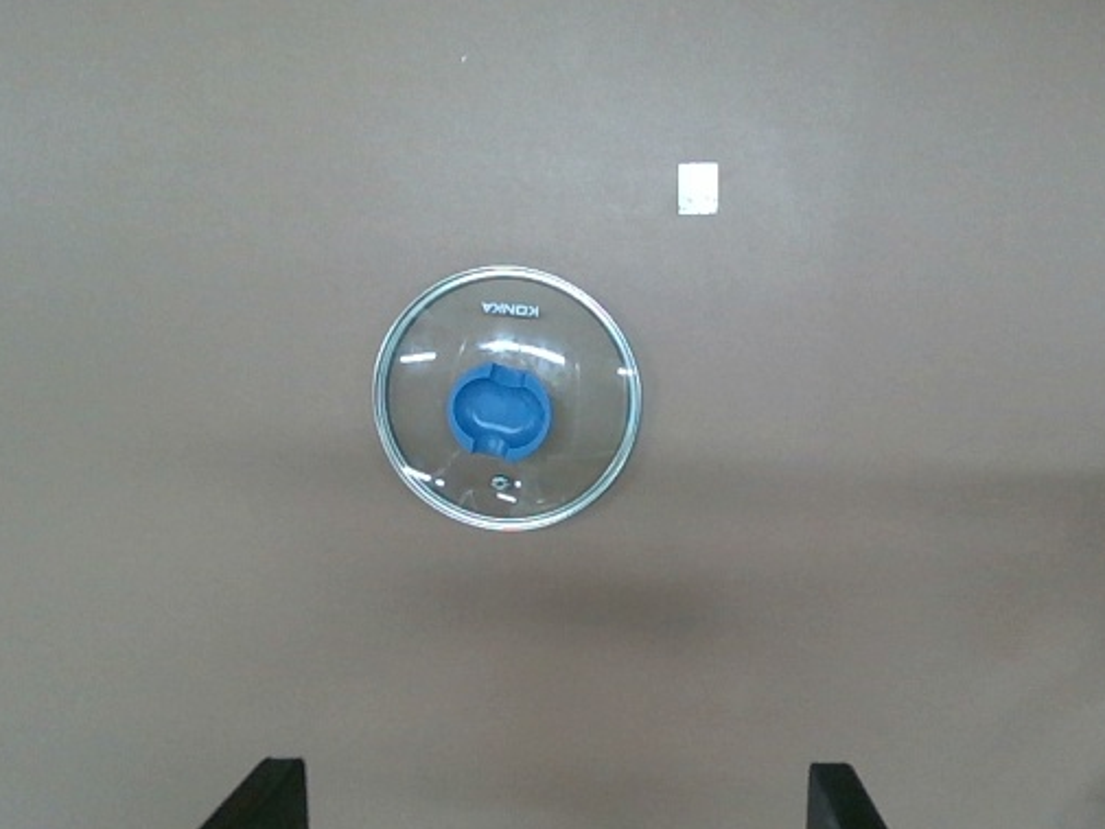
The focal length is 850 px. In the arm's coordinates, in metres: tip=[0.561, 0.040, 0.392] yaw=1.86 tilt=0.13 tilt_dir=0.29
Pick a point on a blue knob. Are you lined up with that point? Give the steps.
Blue knob: at (499, 405)
Spot straight below the gripper: (599, 420)
Gap right in the image ≈ -0.060 m
Gap up in the image ≈ 0.016 m
Image right, in the arm's axes = (cos(yaw), sin(yaw)) = (cos(1.86), sin(1.86)) = (-0.285, 0.958)
Image up, in the arm's axes = (-sin(yaw), cos(yaw)) = (-0.958, -0.285)
Move = gap right · image right + gap up · image up = -0.060 · (-0.285, 0.958) + 0.016 · (-0.958, -0.285) = (0.002, -0.062) m
New position = tip + move = (0.561, 0.040) + (0.002, -0.062) = (0.563, -0.022) m
Distance to move = √(0.002² + (-0.062)²) = 0.062 m
Lined up (within 0.02 m)? 0.062 ≥ 0.02, so no
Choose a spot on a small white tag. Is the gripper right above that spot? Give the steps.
Small white tag: at (699, 180)
Spot straight below the gripper: (599, 420)
Gap right in the image ≈ 0.064 m
Gap up in the image ≈ 0.149 m
Image right, in the arm's axes = (cos(yaw), sin(yaw)) = (cos(1.86), sin(1.86)) = (-0.285, 0.958)
Image up, in the arm's axes = (-sin(yaw), cos(yaw)) = (-0.958, -0.285)
Move = gap right · image right + gap up · image up = 0.064 · (-0.285, 0.958) + 0.149 · (-0.958, -0.285) = (-0.161, 0.019) m
New position = tip + move = (0.561, 0.040) + (-0.161, 0.019) = (0.400, 0.059) m
Distance to move = √((-0.161)² + 0.019²) = 0.162 m
Lined up (within 0.02 m)? 0.162 ≥ 0.02, so no
